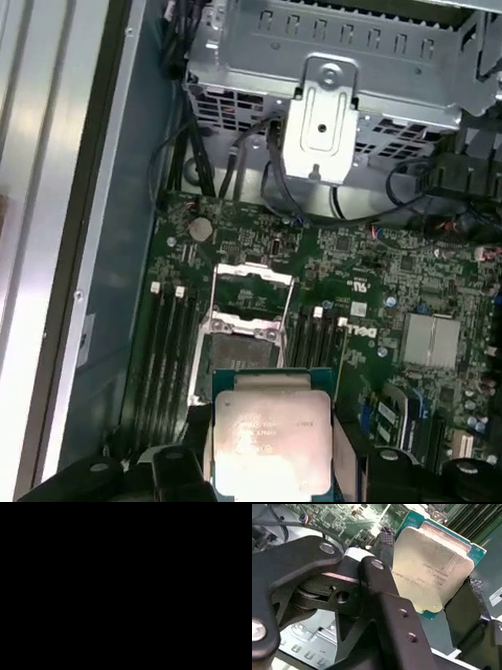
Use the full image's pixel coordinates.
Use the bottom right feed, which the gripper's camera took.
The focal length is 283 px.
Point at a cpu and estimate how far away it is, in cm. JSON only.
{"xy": [430, 573], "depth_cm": 14.7}
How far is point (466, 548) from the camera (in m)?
0.143
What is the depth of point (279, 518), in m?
0.342
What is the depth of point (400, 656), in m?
0.070
